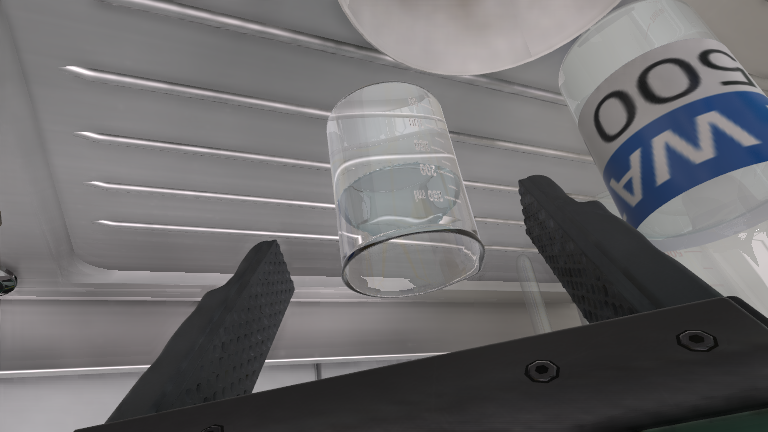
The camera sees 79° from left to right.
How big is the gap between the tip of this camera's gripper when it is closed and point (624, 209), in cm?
10.6

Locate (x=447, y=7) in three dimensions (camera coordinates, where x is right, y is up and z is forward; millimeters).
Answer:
(28, 91, 203)

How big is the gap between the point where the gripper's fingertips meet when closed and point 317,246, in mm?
217

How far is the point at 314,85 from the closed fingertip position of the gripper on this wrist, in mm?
106

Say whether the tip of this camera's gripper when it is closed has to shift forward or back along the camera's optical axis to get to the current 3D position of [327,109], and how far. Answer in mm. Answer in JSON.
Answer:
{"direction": "forward", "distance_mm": 75}

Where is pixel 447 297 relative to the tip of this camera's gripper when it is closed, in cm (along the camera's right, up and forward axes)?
(6.5, -8.4, 33.9)

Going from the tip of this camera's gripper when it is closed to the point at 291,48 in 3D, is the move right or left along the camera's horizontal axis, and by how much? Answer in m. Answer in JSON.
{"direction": "left", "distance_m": 0.051}

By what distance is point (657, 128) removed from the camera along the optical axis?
0.636 ft

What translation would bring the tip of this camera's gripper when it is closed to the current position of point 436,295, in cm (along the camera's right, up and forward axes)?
(5.1, -8.0, 32.8)

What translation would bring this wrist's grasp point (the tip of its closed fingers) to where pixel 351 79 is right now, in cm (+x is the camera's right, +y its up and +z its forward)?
(-2.4, 8.0, 5.9)

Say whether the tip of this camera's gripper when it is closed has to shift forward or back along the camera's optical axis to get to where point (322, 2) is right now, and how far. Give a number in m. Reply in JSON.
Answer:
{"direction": "forward", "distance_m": 0.020}

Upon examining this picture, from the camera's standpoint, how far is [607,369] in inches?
2.44

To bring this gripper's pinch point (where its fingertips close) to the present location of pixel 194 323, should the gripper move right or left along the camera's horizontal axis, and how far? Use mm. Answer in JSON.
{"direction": "left", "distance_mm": 61}

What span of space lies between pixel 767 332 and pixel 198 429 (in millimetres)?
82

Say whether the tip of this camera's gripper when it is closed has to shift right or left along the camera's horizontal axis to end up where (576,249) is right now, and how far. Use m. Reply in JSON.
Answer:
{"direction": "right", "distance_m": 0.043}

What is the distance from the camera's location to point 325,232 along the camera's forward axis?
1.229 feet

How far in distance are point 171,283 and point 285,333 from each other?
4.48 inches

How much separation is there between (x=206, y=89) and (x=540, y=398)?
8.85 inches

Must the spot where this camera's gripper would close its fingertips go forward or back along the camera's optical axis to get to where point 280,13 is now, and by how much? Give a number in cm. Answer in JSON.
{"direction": "forward", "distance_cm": 2.1}

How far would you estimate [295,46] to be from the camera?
0.22 m
